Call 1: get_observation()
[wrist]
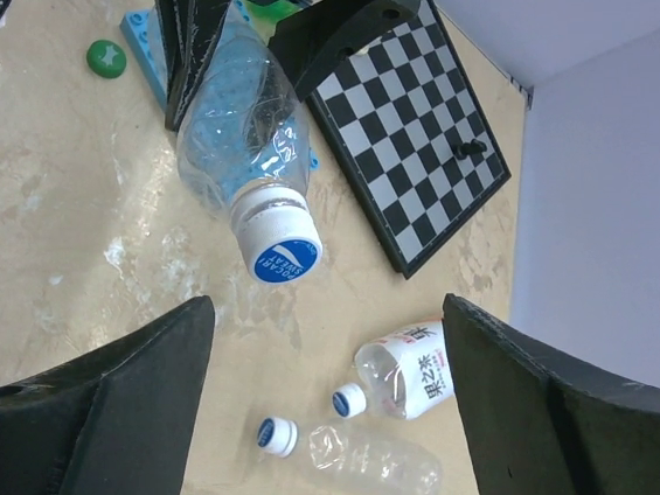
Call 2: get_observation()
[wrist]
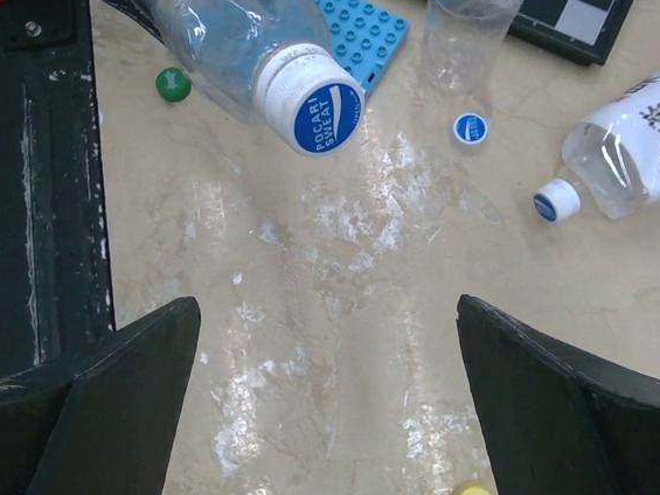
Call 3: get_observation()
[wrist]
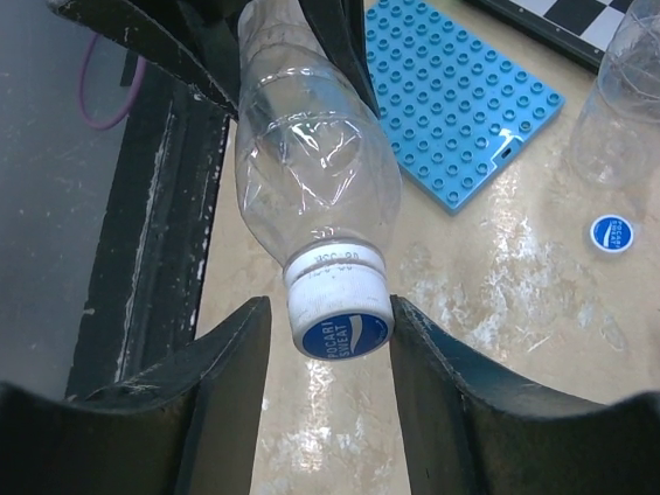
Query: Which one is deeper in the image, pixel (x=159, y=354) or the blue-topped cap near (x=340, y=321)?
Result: pixel (x=159, y=354)
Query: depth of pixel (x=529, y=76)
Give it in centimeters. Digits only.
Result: 37
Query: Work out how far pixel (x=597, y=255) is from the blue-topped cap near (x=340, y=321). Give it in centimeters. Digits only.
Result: 29
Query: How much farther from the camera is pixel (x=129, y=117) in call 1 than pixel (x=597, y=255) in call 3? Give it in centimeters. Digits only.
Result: 6
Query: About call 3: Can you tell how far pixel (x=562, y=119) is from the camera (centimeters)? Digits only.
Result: 37
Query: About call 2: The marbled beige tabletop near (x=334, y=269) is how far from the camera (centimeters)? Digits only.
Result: 38
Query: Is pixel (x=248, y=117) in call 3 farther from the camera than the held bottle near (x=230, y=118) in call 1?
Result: no
